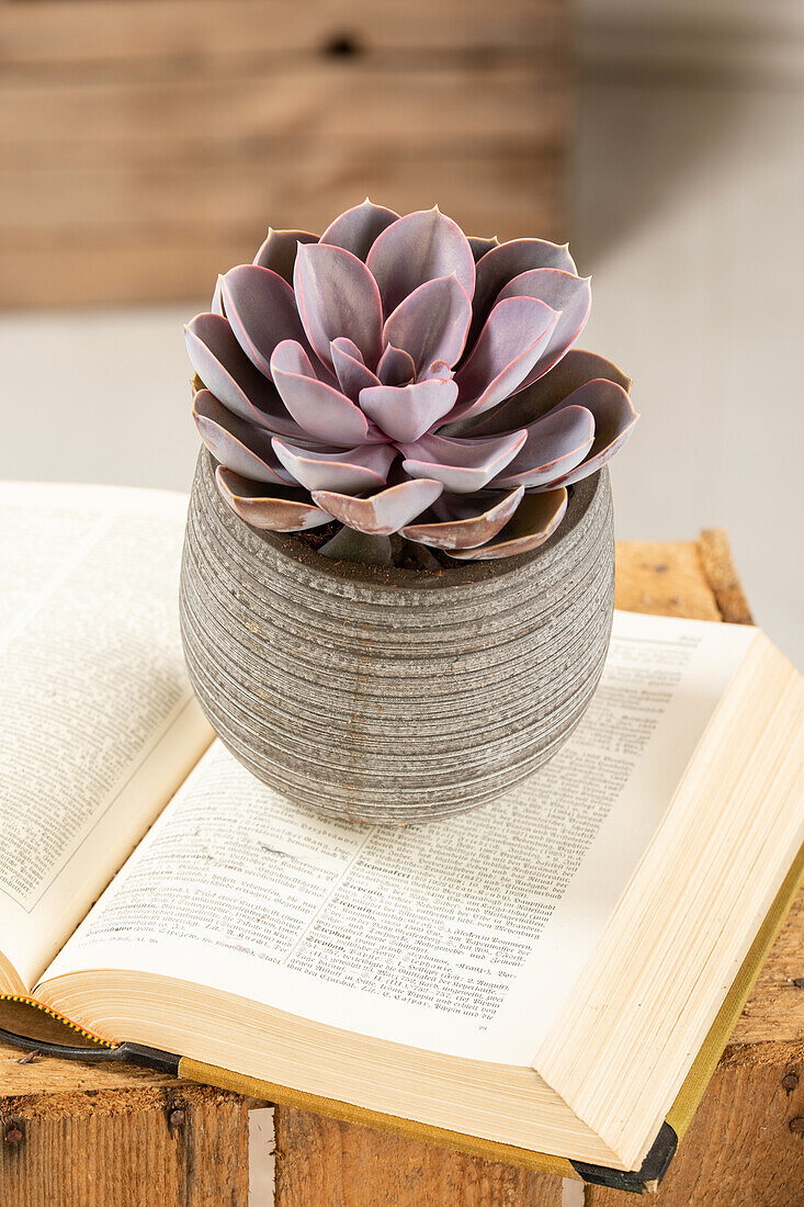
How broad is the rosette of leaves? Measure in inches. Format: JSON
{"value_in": 4.7}
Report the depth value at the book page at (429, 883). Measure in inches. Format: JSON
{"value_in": 24.2}
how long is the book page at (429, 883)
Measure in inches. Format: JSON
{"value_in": 9.2}
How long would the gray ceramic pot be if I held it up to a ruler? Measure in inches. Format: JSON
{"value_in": 4.6}
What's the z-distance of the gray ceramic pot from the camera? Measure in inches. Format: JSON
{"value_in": 22.1}
